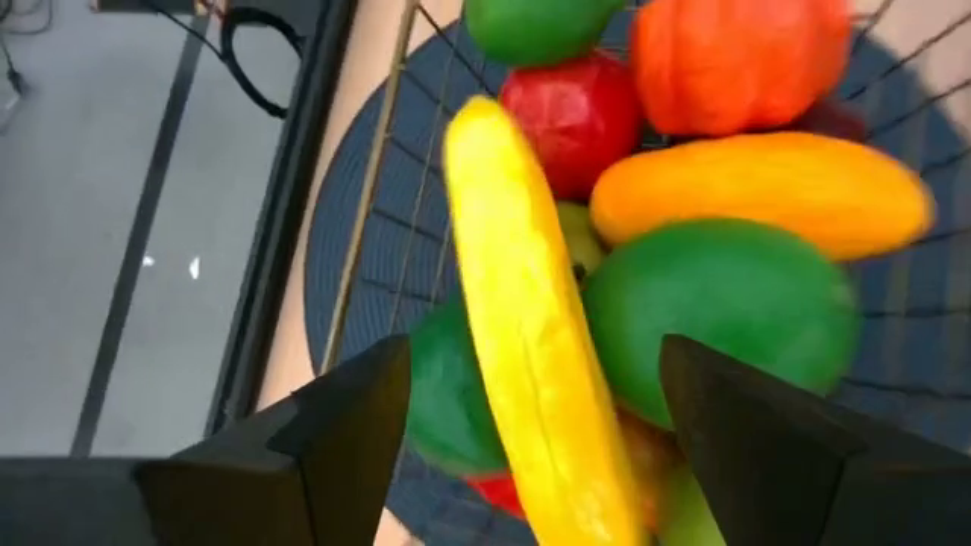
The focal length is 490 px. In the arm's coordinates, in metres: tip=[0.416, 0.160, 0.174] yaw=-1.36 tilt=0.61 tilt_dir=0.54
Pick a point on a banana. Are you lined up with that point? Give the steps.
Banana: pixel (533, 349)
Where the gripper would land if lowered straight down: (550, 369)
Error right in the image ≈ -0.005 m
Error up in the image ≈ 0.006 m
Image right, in the arm's axes = (cos(yaw), sin(yaw)) = (cos(-1.36), sin(-1.36)) = (0.209, -0.978)
Image up, in the arm's axes = (-sin(yaw), cos(yaw)) = (0.978, 0.209)
Move = error right × image right + error up × image up = -0.005 × (0.209, -0.978) + 0.006 × (0.978, 0.209) = (0.005, 0.006) m
Goal = tip + move = (0.416, 0.160) + (0.005, 0.006) = (0.421, 0.166) m
Distance to move = √(0.005² + 0.006²) = 0.008 m
Lined up (within 0.02 m)? 0.008 < 0.02, so yes
